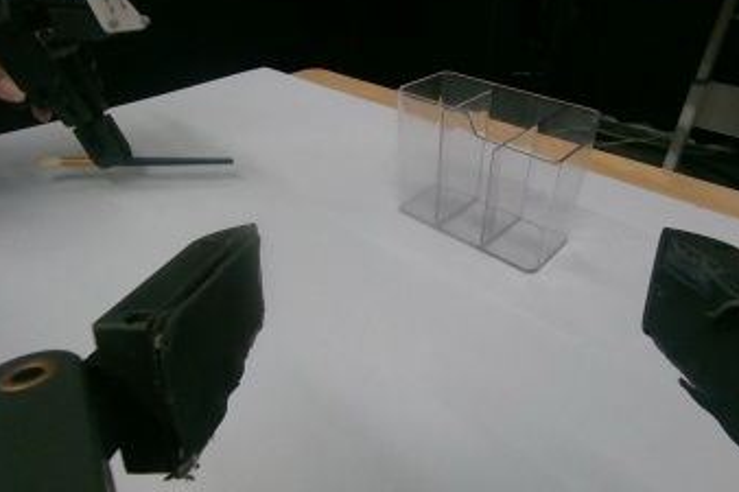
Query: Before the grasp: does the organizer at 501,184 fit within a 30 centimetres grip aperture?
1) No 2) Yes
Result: 2
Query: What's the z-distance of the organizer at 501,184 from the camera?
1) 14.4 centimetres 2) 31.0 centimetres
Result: 2
